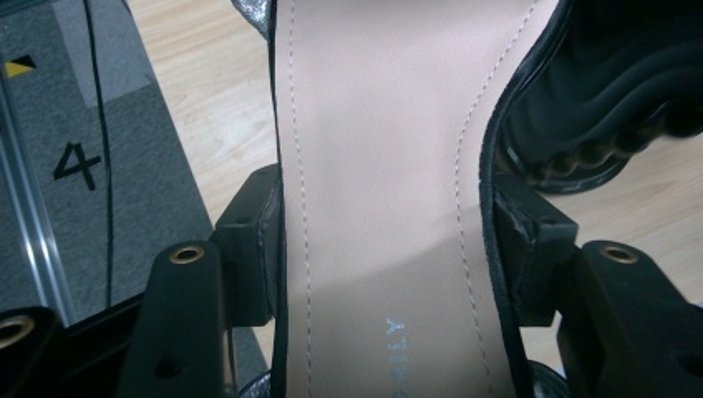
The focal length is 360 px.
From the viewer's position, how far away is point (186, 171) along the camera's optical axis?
1026mm

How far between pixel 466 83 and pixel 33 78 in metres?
1.404

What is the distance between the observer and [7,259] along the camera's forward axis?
1002 millimetres

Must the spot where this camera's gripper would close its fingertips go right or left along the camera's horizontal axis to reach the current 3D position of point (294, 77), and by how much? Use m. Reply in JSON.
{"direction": "left", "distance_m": 0.024}

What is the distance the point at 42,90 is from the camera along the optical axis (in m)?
1.050

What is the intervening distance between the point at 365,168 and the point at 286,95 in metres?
0.027

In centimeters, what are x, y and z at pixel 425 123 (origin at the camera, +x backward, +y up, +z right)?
(-8.7, 1.8, 1.8)

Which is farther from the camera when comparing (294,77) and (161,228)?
(161,228)

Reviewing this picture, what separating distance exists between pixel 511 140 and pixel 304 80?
21.8 cm

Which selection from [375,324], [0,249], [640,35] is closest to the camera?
[375,324]

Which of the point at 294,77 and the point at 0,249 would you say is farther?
the point at 0,249

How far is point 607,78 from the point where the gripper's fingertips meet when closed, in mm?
263

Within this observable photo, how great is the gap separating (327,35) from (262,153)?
0.305 metres

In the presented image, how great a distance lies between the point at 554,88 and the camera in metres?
0.267

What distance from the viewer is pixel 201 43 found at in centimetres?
39.3

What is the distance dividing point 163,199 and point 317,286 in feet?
3.521

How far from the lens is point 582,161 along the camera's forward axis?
27.0 cm

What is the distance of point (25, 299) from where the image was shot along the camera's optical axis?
996 mm

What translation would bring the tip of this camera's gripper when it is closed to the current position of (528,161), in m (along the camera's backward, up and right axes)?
(-0.154, 0.030, 0.121)

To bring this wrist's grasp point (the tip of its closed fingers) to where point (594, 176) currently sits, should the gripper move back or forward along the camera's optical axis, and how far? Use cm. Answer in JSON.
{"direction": "forward", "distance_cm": 16.1}

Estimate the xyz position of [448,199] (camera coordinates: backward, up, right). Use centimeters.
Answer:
(-8.5, 0.0, 2.3)

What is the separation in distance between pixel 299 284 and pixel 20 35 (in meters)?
1.469

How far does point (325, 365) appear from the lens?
80 millimetres

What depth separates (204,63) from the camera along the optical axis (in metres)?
0.391

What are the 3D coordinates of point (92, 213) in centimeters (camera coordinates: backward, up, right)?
(-101.7, -3.9, -74.0)

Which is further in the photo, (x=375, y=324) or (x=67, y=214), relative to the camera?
(x=67, y=214)

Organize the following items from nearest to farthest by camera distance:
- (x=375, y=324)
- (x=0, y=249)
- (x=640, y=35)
(x=375, y=324) → (x=640, y=35) → (x=0, y=249)
